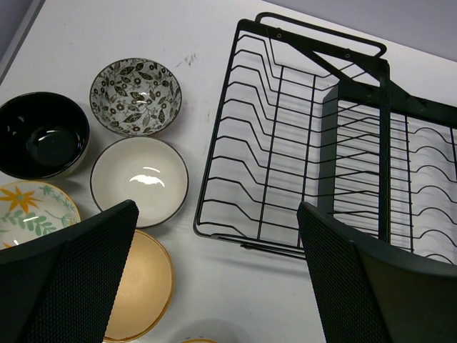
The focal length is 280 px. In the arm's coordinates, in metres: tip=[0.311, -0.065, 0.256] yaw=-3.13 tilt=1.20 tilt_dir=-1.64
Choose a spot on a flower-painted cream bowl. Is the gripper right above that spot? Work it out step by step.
Flower-painted cream bowl: pixel (36, 209)
Spot straight below the gripper: (197, 230)
Offset right in the image: about -0.196 m
Offset up in the image: about 0.033 m
Image right, in the arm's axes = (cos(yaw), sin(yaw)) = (cos(-3.13), sin(-3.13)) = (-1.000, -0.012)
Image up, in the arm's axes = (-sin(yaw), cos(yaw)) = (0.012, -1.000)
Move = offset right * image right + offset up * image up = -0.196 * (-1.000, -0.012) + 0.033 * (0.012, -1.000) = (0.196, -0.031) m
Target = tip + move = (0.311, -0.065) + (0.196, -0.031) = (0.507, -0.096) m
Length of the move = sqrt(0.196^2 + (-0.031)^2) = 0.198 m
Lined up (within 0.02 m)? 0.198 >= 0.02, so no
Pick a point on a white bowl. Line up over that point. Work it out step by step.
White bowl: pixel (140, 169)
Spot straight below the gripper: (197, 230)
Offset right in the image: about -0.072 m
Offset up in the image: about 0.091 m
Image right, in the arm's axes = (cos(yaw), sin(yaw)) = (cos(-3.13), sin(-3.13)) = (-1.000, -0.012)
Image up, in the arm's axes = (-sin(yaw), cos(yaw)) = (0.012, -1.000)
Move = offset right * image right + offset up * image up = -0.072 * (-1.000, -0.012) + 0.091 * (0.012, -1.000) = (0.073, -0.090) m
Target = tip + move = (0.311, -0.065) + (0.073, -0.090) = (0.384, -0.155) m
Length of the move = sqrt(0.073^2 + (-0.090)^2) = 0.116 m
Lined up before moving (within 0.02 m)? 0.116 >= 0.02, so no
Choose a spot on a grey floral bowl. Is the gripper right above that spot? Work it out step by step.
Grey floral bowl: pixel (136, 93)
Spot straight below the gripper: (197, 230)
Offset right in the image: about -0.092 m
Offset up in the image: about 0.212 m
Image right, in the arm's axes = (cos(yaw), sin(yaw)) = (cos(-3.13), sin(-3.13)) = (-1.000, -0.012)
Image up, in the arm's axes = (-sin(yaw), cos(yaw)) = (0.012, -1.000)
Move = offset right * image right + offset up * image up = -0.092 * (-1.000, -0.012) + 0.212 * (0.012, -1.000) = (0.095, -0.211) m
Target = tip + move = (0.311, -0.065) + (0.095, -0.211) = (0.406, -0.276) m
Length of the move = sqrt(0.095^2 + (-0.211)^2) = 0.231 m
Lined up (within 0.02 m)? 0.231 >= 0.02, so no
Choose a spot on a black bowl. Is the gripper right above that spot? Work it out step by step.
Black bowl: pixel (43, 125)
Spot straight below the gripper: (197, 230)
Offset right in the image: about -0.203 m
Offset up in the image: about 0.143 m
Image right, in the arm's axes = (cos(yaw), sin(yaw)) = (cos(-3.13), sin(-3.13)) = (-1.000, -0.012)
Image up, in the arm's axes = (-sin(yaw), cos(yaw)) = (0.012, -1.000)
Move = offset right * image right + offset up * image up = -0.203 * (-1.000, -0.012) + 0.143 * (0.012, -1.000) = (0.205, -0.141) m
Target = tip + move = (0.311, -0.065) + (0.205, -0.141) = (0.516, -0.206) m
Length of the move = sqrt(0.205^2 + (-0.141)^2) = 0.249 m
Lined up (within 0.02 m)? 0.249 >= 0.02, so no
